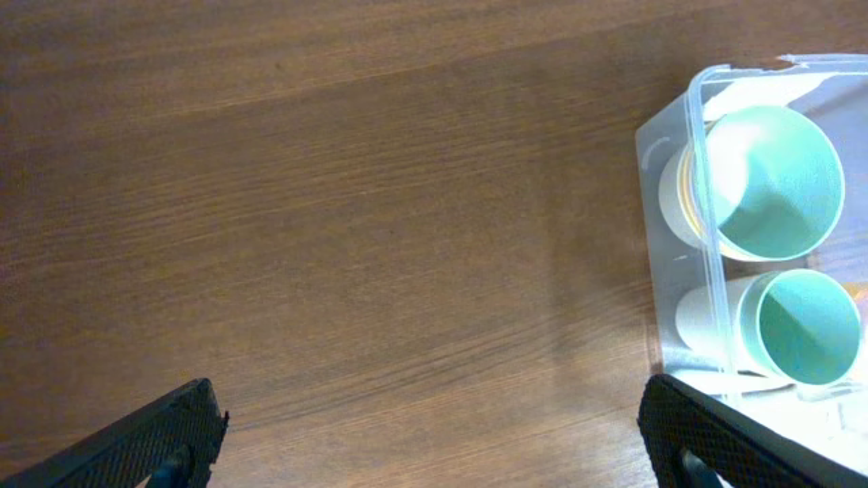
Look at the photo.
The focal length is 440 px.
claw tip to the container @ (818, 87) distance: 41cm
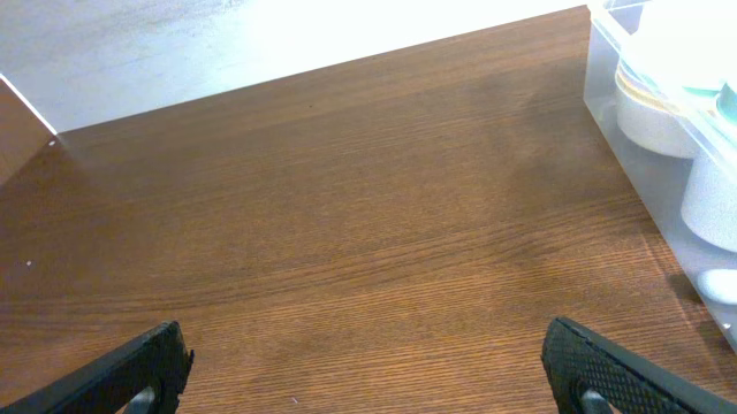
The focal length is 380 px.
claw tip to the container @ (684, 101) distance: 22cm
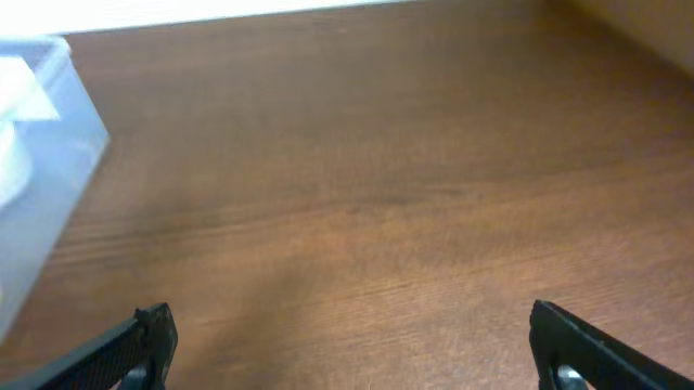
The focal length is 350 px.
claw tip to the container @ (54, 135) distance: 29cm
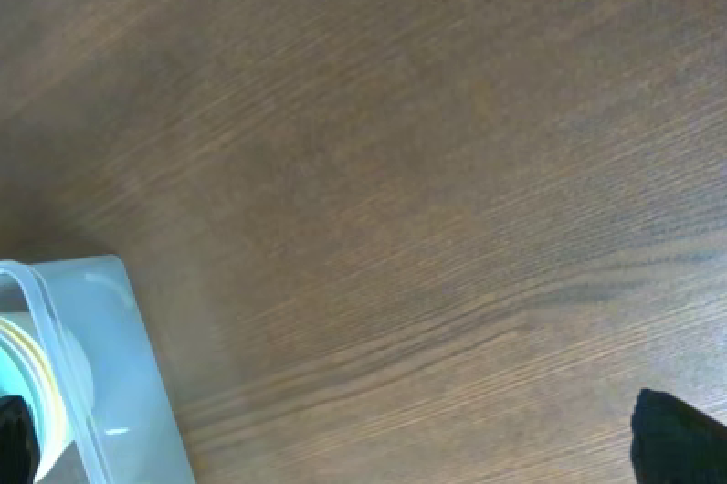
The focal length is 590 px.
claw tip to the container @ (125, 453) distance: 29cm
